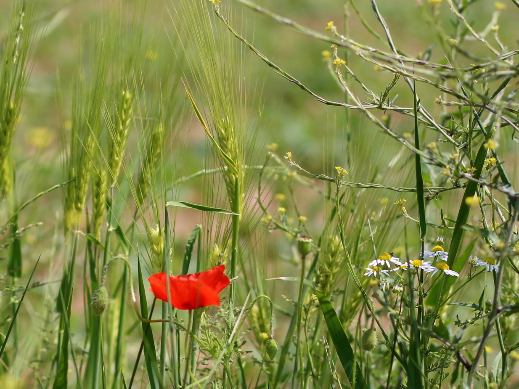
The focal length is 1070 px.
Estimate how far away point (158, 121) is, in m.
0.93
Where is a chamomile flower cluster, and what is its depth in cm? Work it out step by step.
Pixel: (414, 263)
Opposite edges: (364, 269), (446, 261)
Size in the image = sqrt((446 - 364)^2 + (269 - 261)^2) = 82 px
Real size: about 6.3 cm
Depth = focal length * real size / size in the image = 1070 * 6.3 / 82 = 82.2 cm
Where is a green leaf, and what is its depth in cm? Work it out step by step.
Pixel: (199, 207)
Opposite edges: (166, 202), (240, 214)
Size in the image = sqrt((240 - 166)^2 + (214 - 202)^2) = 75 px
Real size: about 5.9 cm
Depth = focal length * real size / size in the image = 1070 * 5.9 / 75 = 84.2 cm
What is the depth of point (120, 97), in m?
0.95
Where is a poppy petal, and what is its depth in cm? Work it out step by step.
Pixel: (189, 288)
Opposite edges: (151, 292), (229, 284)
Size in the image = sqrt((229 - 151)^2 + (292 - 284)^2) = 78 px
Real size: about 5.7 cm
Depth = focal length * real size / size in the image = 1070 * 5.7 / 78 = 78.2 cm
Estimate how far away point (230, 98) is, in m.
0.86
